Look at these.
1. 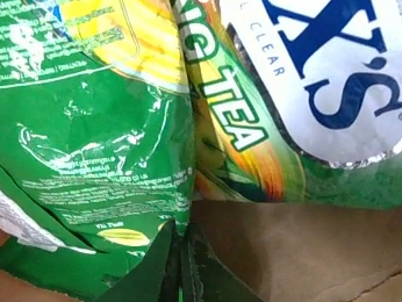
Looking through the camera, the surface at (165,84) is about 4.0 inches away.
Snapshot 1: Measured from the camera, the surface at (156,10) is 3.7 inches away.
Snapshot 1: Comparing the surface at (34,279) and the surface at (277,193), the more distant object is the surface at (34,279).
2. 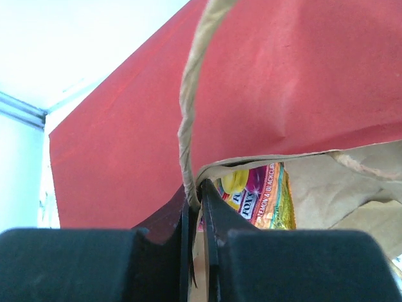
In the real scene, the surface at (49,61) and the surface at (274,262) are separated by 20.6 inches, point to point.
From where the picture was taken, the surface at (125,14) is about 15.5 inches away.
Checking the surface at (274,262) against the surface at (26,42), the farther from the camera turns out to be the surface at (26,42).
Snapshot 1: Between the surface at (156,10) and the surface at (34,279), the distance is 5.8 inches.
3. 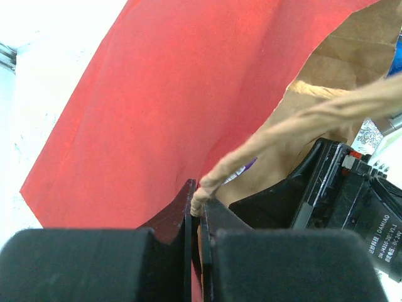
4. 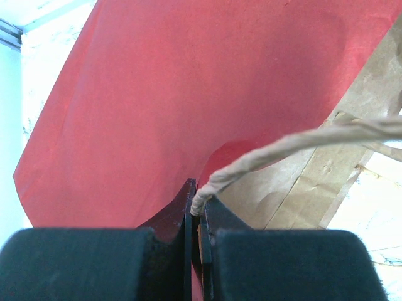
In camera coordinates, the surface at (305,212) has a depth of 10.1 inches.
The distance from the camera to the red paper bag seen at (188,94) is 7.8 inches.
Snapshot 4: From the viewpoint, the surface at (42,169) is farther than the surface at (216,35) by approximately 2.2 inches.
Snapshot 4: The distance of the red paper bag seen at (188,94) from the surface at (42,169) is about 6.8 inches.
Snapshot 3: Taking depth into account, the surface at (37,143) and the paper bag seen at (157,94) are 13.3 inches apart.
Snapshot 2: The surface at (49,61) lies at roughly 17.3 inches from the camera.
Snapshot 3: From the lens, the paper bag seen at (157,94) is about 8.0 inches away.
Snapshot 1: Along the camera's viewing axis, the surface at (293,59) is 4.0 inches out.
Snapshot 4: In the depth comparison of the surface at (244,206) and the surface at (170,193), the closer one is the surface at (170,193).
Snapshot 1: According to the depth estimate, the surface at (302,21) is 3.8 inches from the camera.
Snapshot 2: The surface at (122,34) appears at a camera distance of 16.7 inches.
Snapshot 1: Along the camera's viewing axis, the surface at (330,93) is 4.1 inches out.
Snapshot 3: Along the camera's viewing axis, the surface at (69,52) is 17.5 inches out.
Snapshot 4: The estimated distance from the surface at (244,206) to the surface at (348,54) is 7.1 inches.
